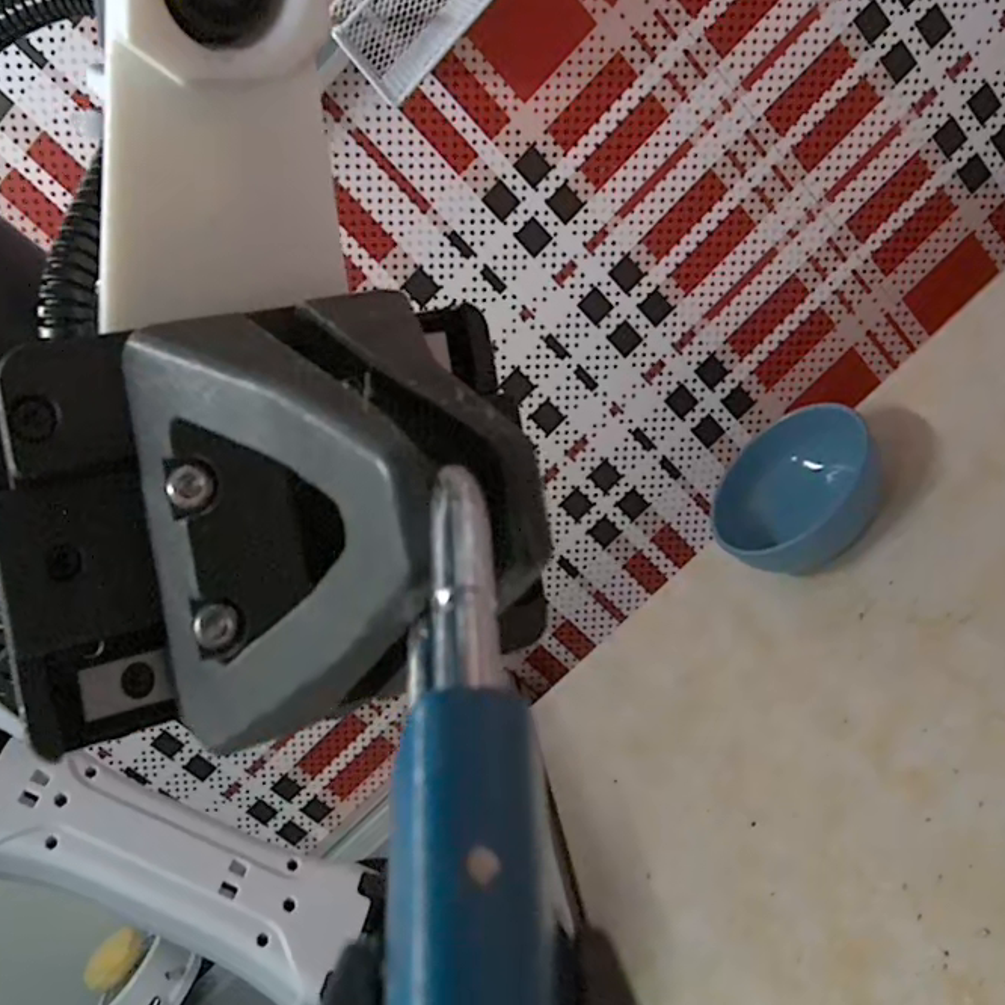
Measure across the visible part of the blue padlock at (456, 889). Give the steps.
Physical span ≈ 1.2 cm
Edges: (386, 890), (546, 889)
Span in pixels = √((546 - 386)² + (890 - 889)²) = 160 px
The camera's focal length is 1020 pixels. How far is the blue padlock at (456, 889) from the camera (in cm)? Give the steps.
Depth = focal length · physical span / span in pixels = 1020 · 1.2 / 160 = 7.7 cm
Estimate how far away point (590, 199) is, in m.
0.715
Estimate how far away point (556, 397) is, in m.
0.765
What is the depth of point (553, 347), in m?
0.750
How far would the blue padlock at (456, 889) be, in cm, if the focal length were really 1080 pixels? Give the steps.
Depth = focal length · physical span / span in pixels = 1080 · 1.2 / 160 = 8.1 cm
